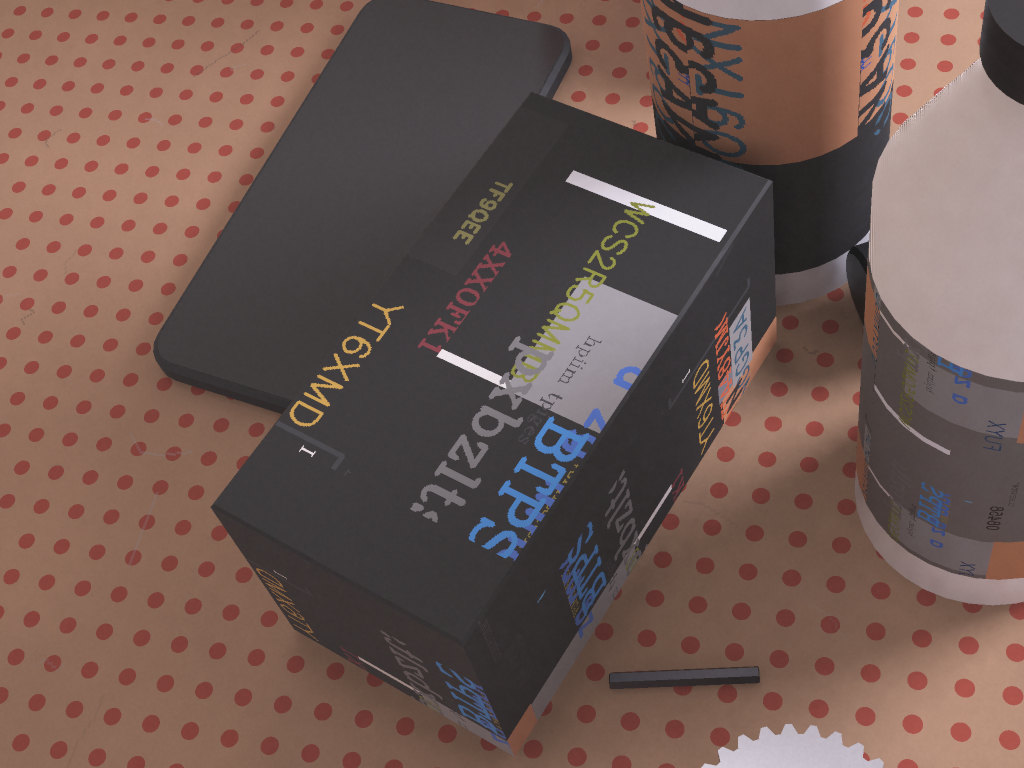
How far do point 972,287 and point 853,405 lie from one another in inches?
5.39

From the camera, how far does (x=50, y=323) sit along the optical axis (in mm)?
480

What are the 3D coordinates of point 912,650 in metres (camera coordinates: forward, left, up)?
(0.382, -0.098, -0.065)

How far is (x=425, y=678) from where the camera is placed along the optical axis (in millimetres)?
368

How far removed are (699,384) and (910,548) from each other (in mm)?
65

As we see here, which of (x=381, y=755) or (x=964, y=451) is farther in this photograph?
(x=381, y=755)

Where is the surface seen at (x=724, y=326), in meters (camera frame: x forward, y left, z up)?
(0.389, -0.053, 0.014)

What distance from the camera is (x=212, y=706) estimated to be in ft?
1.322

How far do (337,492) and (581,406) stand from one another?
58 millimetres

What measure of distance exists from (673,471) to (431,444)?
78mm

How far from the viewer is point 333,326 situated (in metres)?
0.452

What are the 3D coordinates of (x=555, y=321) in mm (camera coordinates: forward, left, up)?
(363, -10, 15)

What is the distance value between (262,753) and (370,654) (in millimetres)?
41

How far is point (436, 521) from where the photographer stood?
34.0 centimetres

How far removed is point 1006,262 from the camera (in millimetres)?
280

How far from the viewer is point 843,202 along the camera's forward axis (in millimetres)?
409

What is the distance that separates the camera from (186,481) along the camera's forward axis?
1.447ft

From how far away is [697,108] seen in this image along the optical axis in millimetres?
382

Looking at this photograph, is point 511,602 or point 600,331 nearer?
point 511,602

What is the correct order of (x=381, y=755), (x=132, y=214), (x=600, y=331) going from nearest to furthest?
1. (x=600, y=331)
2. (x=381, y=755)
3. (x=132, y=214)

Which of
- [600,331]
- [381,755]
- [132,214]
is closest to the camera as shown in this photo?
[600,331]

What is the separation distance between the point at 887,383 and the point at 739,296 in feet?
0.216

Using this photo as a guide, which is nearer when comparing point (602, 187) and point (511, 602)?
point (511, 602)
